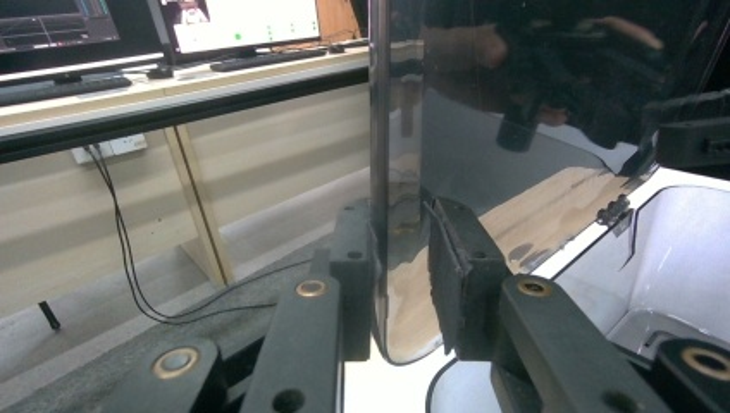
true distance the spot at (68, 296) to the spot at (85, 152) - 78cm
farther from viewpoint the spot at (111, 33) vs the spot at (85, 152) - the spot at (111, 33)
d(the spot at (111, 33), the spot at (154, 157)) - 48cm
